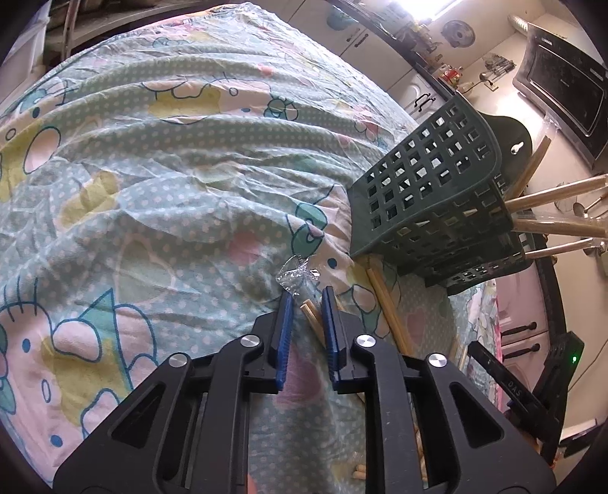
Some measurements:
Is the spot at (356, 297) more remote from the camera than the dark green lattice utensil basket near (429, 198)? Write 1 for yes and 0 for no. 1
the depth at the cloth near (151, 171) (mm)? ~99 millimeters.
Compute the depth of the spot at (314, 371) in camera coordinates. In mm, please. ~106 millimeters.
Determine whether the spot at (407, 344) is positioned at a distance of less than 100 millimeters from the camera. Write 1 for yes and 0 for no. 0
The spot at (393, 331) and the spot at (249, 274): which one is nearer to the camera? The spot at (249, 274).
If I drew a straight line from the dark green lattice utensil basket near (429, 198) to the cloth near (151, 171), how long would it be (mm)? ~150 millimeters.
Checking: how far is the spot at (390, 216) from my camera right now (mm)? ~142 millimeters.
